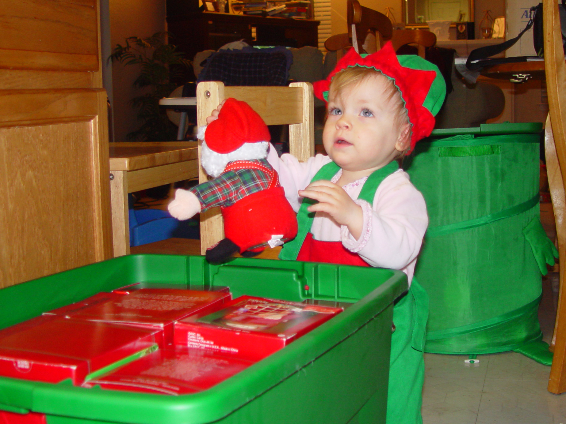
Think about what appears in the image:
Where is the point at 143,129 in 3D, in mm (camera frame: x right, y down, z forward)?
(-1184, -697, 5179)

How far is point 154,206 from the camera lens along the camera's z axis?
13.0 ft

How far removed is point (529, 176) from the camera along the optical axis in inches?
62.8

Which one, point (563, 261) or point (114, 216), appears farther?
point (563, 261)

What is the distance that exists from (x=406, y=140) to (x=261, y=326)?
50 centimetres

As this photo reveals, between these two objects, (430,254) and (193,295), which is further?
(430,254)

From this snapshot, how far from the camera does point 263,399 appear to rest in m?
0.48

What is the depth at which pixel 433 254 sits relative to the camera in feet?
5.15

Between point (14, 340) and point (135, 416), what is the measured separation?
0.27m

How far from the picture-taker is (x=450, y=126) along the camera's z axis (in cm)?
239

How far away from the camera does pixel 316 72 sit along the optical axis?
2894 mm

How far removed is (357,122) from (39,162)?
0.51 m

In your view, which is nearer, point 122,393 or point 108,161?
point 122,393

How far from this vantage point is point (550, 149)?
61.3 inches

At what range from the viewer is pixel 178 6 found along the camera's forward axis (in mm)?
5665

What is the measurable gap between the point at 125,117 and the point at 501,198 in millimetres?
4377

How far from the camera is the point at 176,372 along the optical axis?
0.57m

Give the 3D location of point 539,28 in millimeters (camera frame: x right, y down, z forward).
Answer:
(767, -550, 1792)

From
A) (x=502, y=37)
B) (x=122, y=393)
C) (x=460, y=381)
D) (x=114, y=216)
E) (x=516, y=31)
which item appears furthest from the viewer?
(x=502, y=37)

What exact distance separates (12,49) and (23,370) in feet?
1.74

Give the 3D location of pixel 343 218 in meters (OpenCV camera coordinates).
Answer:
(0.08, 0.01, 0.82)

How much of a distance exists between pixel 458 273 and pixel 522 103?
2549mm

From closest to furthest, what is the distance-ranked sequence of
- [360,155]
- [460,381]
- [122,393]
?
[122,393] < [360,155] < [460,381]
